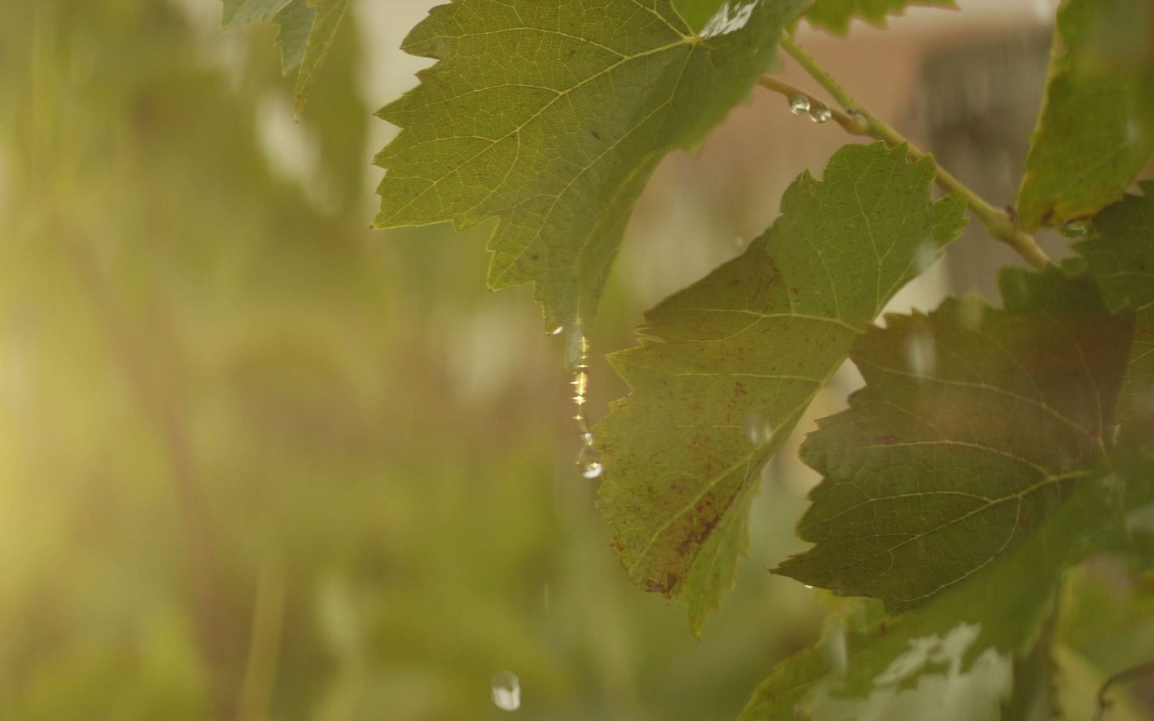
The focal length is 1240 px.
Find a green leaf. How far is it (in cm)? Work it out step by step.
Pixel: (756, 365)
Endpoints: (621, 559), (905, 147)
Apparent span = √((905 − 621)² + (559 − 147)²) = 500 px
Real span ≈ 9.7 cm
Depth = focal length × real span / apparent span = 1240 × 9.7 / 500 = 24.1 cm
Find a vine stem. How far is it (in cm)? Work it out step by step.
Pixel: (895, 139)
Endpoints: (781, 46), (1049, 261)
Apparent span = √((1049 − 781)² + (261 − 46)²) = 344 px
Real span ≈ 7.2 cm
Depth = focal length × real span / apparent span = 1240 × 7.2 / 344 = 26.0 cm
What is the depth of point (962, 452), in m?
0.223
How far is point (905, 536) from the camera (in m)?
0.227
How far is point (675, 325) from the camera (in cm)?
23.5
